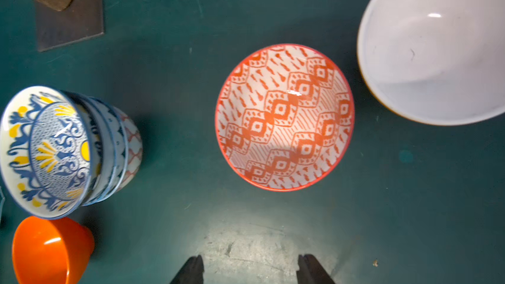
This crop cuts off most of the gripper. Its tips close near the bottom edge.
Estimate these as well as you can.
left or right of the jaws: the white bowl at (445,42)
right
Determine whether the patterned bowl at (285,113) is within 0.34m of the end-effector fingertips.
Yep.
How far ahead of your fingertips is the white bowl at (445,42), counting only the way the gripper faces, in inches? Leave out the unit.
5.8
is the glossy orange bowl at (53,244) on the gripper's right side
Nope.
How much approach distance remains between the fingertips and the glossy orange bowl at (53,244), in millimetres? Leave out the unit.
156
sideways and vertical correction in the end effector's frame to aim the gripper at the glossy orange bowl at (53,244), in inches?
11.9 to the left; 6.3 down
